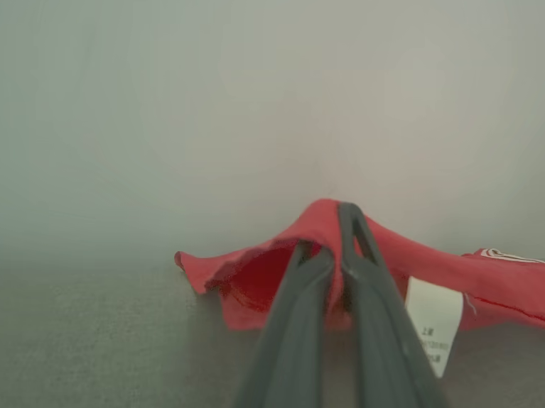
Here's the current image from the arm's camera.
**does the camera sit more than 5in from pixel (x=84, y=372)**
yes

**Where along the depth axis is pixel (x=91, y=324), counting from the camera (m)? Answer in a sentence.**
The estimated depth of pixel (x=91, y=324) from the camera is 0.250m.

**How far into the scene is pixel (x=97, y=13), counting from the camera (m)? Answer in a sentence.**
From the lens, pixel (x=97, y=13) is about 0.311m away.

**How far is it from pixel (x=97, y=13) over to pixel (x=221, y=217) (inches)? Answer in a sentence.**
A straight line from pixel (x=97, y=13) to pixel (x=221, y=217) would be 9.6in long.

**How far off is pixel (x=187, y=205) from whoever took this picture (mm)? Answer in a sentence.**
The camera is separated from pixel (x=187, y=205) by 426mm.

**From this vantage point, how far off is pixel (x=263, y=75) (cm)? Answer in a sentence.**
From where the picture was taken, pixel (x=263, y=75) is about 36.0cm away.

